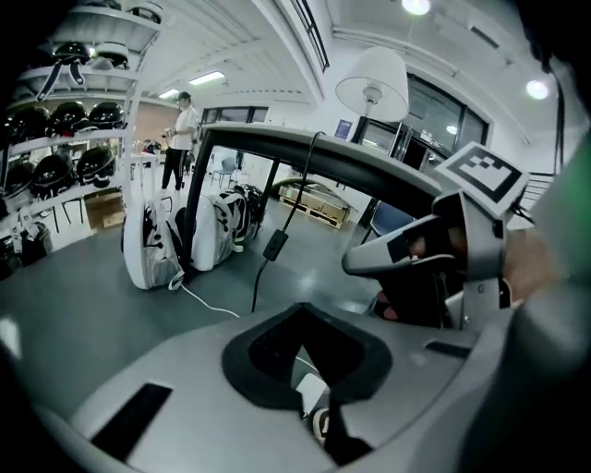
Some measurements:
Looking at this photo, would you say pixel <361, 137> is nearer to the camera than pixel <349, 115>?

yes

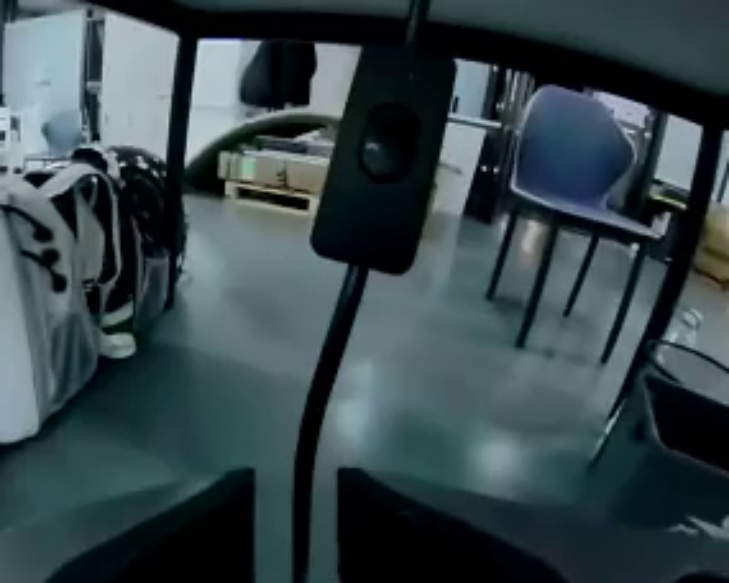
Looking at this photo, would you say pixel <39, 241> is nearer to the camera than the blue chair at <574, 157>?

yes

